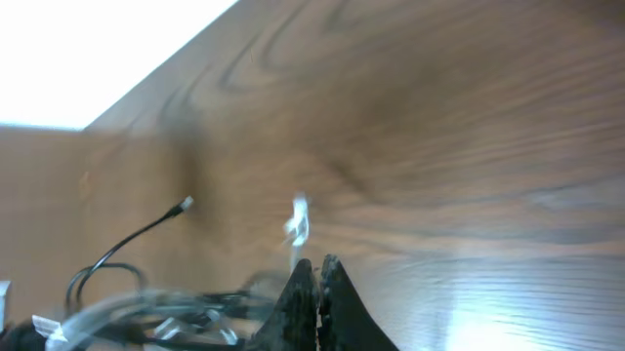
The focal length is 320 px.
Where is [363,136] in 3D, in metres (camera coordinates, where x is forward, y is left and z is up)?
(0.311, -0.053, 0.037)

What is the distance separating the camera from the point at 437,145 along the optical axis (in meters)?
0.266

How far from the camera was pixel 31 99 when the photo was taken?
2.284ft

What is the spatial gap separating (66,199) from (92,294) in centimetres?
28.6

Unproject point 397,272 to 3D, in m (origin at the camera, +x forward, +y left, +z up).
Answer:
(0.291, -0.082, -0.091)

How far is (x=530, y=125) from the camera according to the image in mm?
222

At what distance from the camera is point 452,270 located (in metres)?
0.260

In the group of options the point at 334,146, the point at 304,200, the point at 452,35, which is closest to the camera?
the point at 452,35

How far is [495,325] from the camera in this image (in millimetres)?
240

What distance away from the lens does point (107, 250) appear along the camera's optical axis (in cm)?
81.3

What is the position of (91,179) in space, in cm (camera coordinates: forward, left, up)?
(89.0, 61.8, -1.7)

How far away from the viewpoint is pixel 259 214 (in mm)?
417

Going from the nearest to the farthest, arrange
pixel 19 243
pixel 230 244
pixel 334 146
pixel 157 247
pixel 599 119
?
pixel 599 119 < pixel 334 146 < pixel 230 244 < pixel 157 247 < pixel 19 243

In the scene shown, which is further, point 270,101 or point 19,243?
point 19,243

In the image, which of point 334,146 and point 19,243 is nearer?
point 334,146

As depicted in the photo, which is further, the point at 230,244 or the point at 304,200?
the point at 230,244

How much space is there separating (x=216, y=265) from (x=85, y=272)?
2.160 feet

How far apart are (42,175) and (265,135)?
814mm

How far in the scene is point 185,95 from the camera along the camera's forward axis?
1.751 feet

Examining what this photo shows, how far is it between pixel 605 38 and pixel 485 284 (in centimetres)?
18.3

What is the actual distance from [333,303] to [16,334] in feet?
1.518

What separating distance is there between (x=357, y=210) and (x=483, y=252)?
0.116m

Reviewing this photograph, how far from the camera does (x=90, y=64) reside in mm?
569
